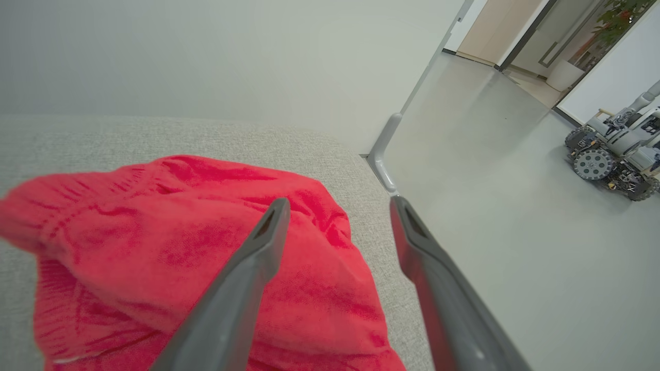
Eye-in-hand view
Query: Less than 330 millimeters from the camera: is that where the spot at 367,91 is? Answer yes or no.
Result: No
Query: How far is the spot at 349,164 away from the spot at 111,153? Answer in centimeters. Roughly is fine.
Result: About 22 centimeters
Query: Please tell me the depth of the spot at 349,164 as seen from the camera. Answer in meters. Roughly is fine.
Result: About 0.30 meters
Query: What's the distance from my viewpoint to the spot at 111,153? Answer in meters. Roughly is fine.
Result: About 0.19 meters
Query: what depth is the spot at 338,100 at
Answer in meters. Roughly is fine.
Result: About 0.66 meters
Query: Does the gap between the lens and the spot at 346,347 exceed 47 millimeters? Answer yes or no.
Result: Yes
